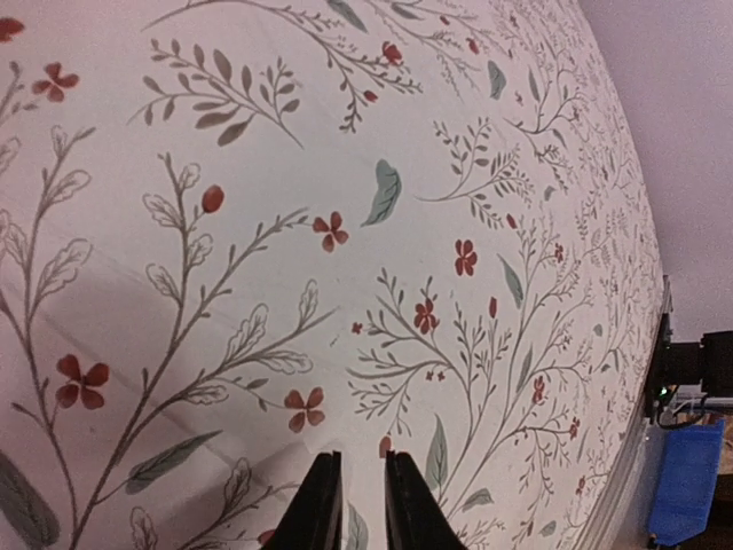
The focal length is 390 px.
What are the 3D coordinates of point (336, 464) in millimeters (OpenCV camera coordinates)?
(-7, 48, 88)

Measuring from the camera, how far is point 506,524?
0.563ft

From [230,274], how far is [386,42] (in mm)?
119

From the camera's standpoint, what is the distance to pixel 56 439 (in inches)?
2.59

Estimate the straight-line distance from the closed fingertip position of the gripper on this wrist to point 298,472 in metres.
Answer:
0.024

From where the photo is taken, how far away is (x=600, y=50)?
1.627 ft

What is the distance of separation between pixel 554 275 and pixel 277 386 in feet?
0.608

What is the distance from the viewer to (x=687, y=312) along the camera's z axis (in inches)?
22.58

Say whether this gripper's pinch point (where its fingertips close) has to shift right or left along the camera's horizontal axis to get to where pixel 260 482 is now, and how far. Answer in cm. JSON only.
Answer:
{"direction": "left", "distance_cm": 2.9}

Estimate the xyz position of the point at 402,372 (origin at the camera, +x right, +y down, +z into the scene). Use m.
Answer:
(0.014, 0.036, 0.134)

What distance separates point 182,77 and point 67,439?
10.0 centimetres

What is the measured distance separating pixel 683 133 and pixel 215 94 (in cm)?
69.3

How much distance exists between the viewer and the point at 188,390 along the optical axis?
0.089 meters

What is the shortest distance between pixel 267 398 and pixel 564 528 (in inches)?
10.42

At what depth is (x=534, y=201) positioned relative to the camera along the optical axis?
213 millimetres

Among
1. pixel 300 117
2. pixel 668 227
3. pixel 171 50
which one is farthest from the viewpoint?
pixel 668 227

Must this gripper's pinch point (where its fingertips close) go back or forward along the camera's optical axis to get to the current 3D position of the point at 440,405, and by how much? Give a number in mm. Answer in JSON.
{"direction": "forward", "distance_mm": 51}

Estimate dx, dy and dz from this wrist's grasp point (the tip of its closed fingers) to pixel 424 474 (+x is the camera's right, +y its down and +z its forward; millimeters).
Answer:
(24, 28, 42)

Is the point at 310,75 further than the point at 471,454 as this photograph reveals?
No

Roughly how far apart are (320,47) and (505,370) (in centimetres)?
16.2

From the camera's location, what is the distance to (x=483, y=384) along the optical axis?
0.536ft

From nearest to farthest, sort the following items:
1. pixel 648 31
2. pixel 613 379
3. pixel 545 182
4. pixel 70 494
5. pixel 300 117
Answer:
pixel 70 494, pixel 300 117, pixel 545 182, pixel 613 379, pixel 648 31

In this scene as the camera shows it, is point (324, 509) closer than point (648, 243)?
Yes

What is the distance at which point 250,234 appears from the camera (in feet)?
0.342

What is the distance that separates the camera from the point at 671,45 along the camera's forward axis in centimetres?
41.3

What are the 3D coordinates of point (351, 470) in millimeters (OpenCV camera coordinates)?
(-4, 65, 116)

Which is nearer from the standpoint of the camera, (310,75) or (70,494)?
(70,494)
